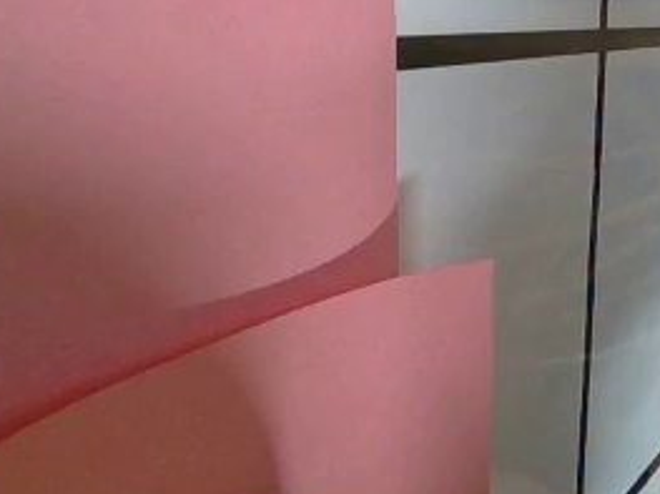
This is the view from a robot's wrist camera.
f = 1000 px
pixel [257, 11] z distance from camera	0.093 meters
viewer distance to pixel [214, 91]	0.089 meters
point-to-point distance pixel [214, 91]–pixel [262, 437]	0.035 meters
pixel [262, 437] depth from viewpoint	0.101 meters
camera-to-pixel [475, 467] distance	0.148 meters
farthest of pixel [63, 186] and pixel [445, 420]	Pixel [445, 420]
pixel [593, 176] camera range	0.180 meters
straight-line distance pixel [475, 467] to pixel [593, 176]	0.061 meters
